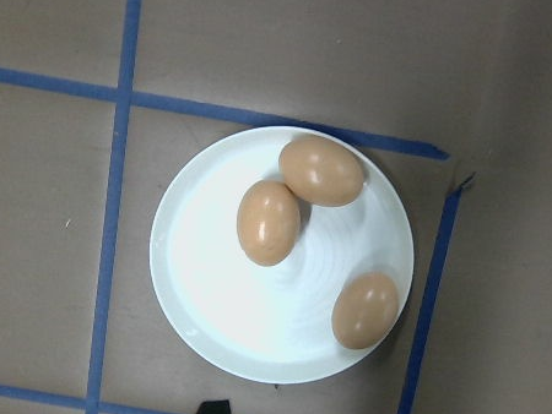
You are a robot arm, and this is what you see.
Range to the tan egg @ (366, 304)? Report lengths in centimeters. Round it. 38 cm
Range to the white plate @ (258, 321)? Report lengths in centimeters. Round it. 42 cm
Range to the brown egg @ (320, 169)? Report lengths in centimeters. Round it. 36 cm
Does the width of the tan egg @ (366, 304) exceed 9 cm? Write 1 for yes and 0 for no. 0
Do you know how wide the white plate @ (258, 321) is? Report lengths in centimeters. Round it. 18 cm
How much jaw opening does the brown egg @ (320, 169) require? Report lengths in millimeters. 53 mm
